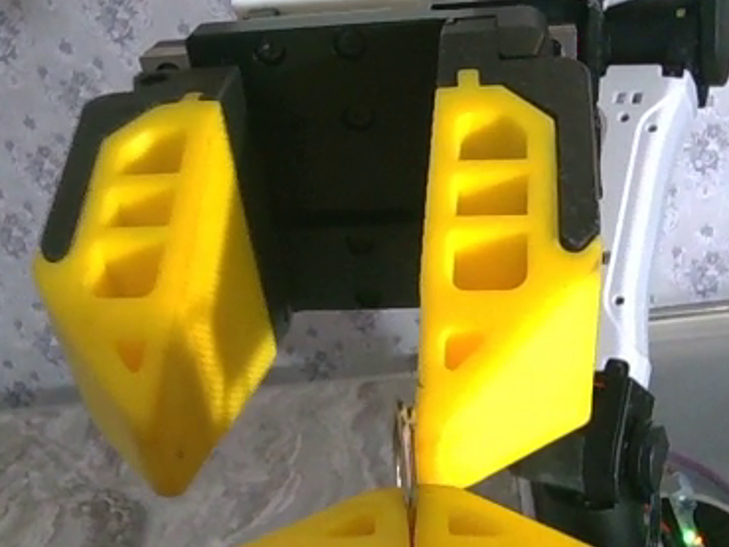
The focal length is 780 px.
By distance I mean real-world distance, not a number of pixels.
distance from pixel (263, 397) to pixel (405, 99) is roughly 62.3 cm
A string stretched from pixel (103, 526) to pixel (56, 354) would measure 30.5 cm.
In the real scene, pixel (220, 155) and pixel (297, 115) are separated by 2.7 cm, point to point.
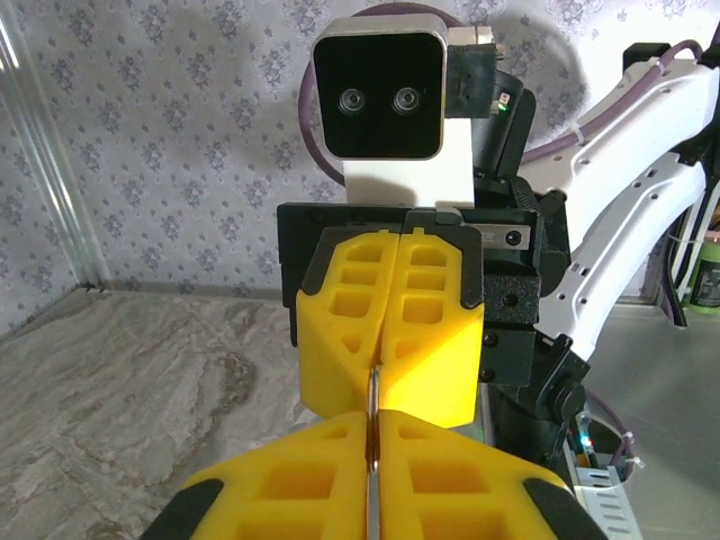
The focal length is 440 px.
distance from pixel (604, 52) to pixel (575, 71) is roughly 3.9 cm
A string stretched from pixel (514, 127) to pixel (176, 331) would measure 60.2 cm.
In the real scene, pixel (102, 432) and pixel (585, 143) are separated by 57.6 cm, point to point.
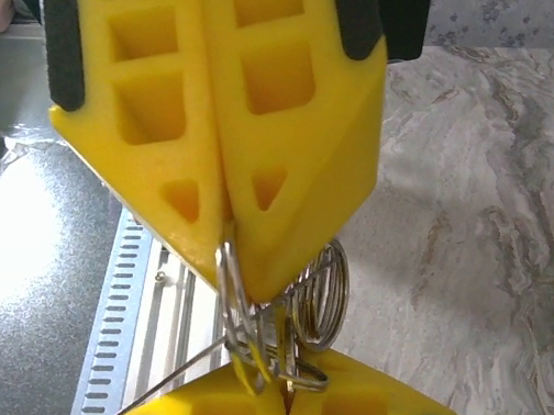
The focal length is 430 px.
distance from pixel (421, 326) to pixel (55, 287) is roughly 34.6 cm
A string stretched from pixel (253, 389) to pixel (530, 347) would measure 39.9 cm.
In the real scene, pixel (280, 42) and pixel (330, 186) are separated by 2.2 cm, point to point.
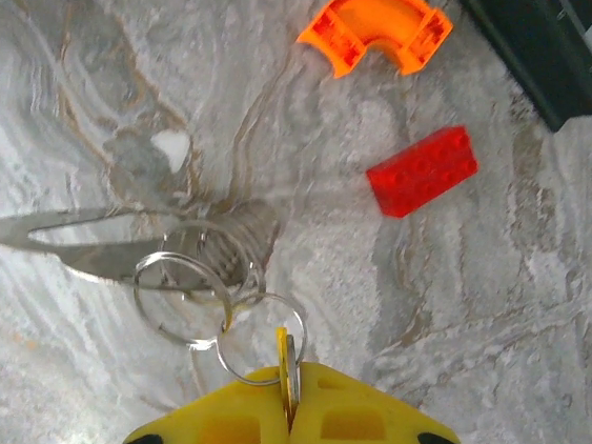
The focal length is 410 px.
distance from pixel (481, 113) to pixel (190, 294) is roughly 21.9 cm
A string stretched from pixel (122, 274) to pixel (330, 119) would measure 14.4 cm.
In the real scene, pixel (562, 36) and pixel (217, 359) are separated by 27.5 cm, point to point.
